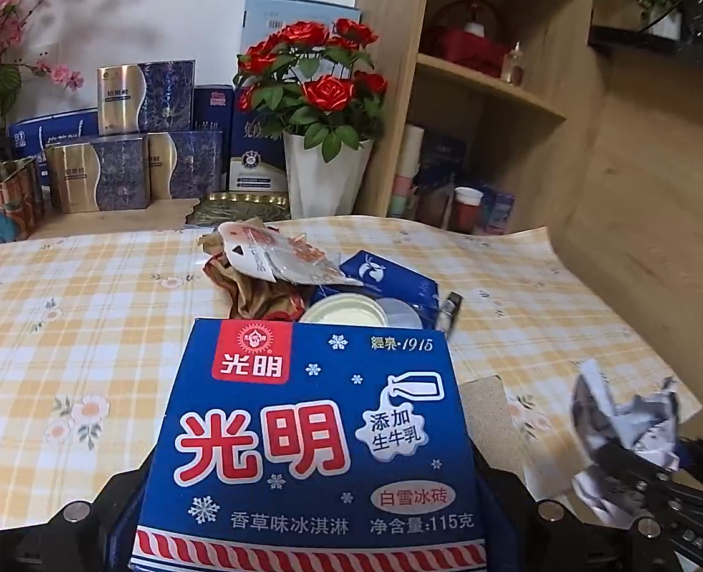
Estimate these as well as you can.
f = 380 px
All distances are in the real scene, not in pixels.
* **spatial distance point (x=608, y=343) to point (x=156, y=351):** 69.0 cm
* **camera depth of point (x=160, y=163):** 75.9 cm
* **point (x=224, y=26) z-depth:** 76.4 cm
* **point (x=608, y=343) distance to camera:** 56.3 cm
* **estimated 3D distance, point (x=499, y=487) to point (x=342, y=555):** 4.1 cm
